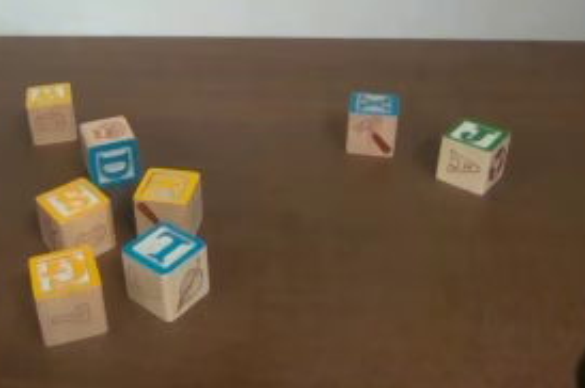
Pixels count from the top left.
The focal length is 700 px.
Can I get the width of the cube @ (167,252)? Tell me briefly. Answer: Close to 4.4 centimetres.
Distance of the cube @ (167,252) from the lens? Tell me briefly. Answer: Its depth is about 32.9 centimetres.
